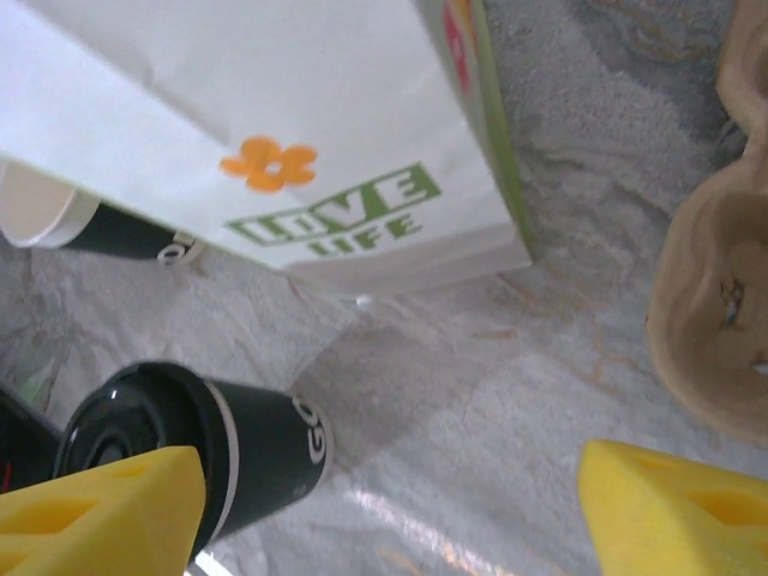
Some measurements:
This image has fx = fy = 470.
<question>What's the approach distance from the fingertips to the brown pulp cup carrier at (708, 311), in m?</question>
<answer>Around 0.089 m</answer>
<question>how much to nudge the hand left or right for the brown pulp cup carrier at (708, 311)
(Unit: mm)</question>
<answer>Right 124 mm</answer>
